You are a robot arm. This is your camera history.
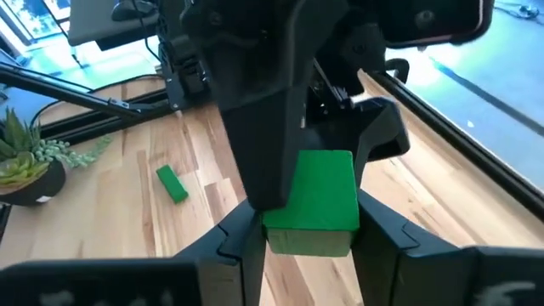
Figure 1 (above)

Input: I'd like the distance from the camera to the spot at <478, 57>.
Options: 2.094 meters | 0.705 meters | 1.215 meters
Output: 2.094 meters
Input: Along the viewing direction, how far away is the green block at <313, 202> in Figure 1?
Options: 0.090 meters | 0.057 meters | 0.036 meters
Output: 0.090 meters
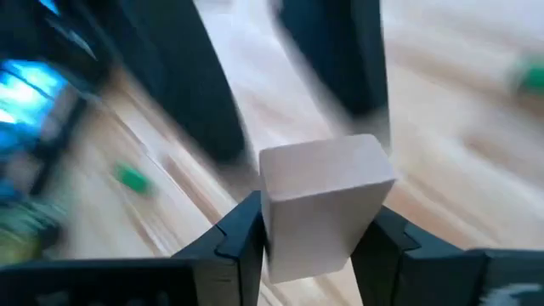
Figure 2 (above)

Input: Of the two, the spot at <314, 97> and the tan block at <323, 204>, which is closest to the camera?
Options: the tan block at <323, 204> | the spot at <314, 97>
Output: the tan block at <323, 204>
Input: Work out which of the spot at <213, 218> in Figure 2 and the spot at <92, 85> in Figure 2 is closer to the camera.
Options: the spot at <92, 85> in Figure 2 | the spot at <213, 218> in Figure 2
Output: the spot at <213, 218> in Figure 2
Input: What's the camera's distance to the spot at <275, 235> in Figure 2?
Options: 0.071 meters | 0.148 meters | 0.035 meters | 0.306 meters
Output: 0.071 meters
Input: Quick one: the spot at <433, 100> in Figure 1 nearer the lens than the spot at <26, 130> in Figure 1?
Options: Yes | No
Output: No
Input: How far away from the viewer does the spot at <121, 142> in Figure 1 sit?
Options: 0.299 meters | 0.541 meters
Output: 0.541 meters
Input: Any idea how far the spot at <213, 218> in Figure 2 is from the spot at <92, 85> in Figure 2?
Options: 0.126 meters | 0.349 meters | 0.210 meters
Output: 0.349 meters
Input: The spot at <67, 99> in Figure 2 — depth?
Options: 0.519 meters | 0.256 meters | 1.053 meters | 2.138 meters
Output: 0.519 meters
